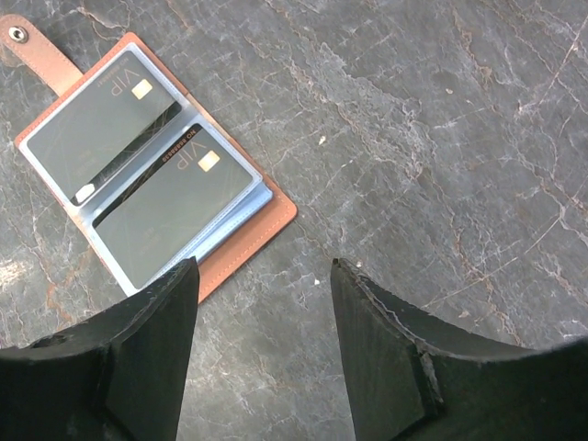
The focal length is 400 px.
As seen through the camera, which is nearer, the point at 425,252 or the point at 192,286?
the point at 192,286

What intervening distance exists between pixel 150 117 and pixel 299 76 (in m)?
0.090

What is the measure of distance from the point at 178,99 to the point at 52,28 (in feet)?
0.379

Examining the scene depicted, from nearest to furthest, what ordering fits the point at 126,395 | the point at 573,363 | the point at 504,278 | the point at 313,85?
the point at 573,363
the point at 126,395
the point at 504,278
the point at 313,85

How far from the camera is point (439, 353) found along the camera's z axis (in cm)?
6.4

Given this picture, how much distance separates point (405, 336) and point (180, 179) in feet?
0.552

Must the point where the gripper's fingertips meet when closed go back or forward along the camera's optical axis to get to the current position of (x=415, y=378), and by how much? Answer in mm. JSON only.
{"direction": "back", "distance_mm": 82}

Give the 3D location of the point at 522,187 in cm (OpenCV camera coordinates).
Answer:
(11.9, -1.7, 21.4)

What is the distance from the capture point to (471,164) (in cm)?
21.9

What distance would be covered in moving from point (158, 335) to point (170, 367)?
1.7 centimetres

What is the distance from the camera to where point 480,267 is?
210 millimetres

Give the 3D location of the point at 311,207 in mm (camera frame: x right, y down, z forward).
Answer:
(10, -7, 223)

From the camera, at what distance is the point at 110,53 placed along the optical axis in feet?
0.796

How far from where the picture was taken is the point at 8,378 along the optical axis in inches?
1.68

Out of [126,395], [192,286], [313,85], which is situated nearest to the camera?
[126,395]

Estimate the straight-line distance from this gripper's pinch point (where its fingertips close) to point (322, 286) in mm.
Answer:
74

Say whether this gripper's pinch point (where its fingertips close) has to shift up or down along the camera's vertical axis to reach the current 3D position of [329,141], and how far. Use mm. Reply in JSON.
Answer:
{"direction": "up", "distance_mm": 62}

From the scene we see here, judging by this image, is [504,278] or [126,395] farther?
[504,278]

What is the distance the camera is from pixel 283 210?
0.725 feet

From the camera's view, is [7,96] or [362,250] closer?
[362,250]

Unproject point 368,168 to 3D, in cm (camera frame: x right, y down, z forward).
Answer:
(4.1, -2.9, 22.3)

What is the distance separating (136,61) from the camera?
231 mm

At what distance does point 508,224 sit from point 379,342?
15.7 centimetres

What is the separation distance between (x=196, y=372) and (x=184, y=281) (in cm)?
11.6

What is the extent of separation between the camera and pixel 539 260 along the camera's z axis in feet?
0.683

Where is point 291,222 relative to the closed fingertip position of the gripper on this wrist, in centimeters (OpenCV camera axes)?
(1.0, -1.6, 7.3)

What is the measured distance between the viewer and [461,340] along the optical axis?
0.076 meters
